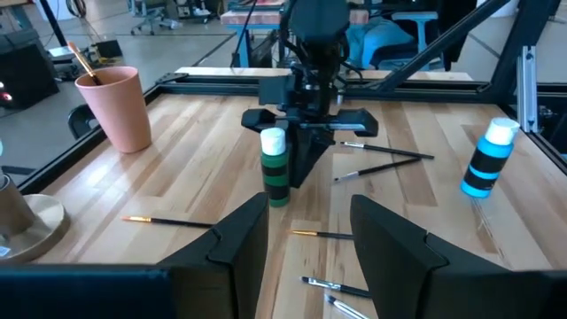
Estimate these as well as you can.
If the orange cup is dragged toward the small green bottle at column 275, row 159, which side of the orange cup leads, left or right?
right
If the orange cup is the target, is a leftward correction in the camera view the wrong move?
no
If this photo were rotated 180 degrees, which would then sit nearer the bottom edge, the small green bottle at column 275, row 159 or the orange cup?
the orange cup
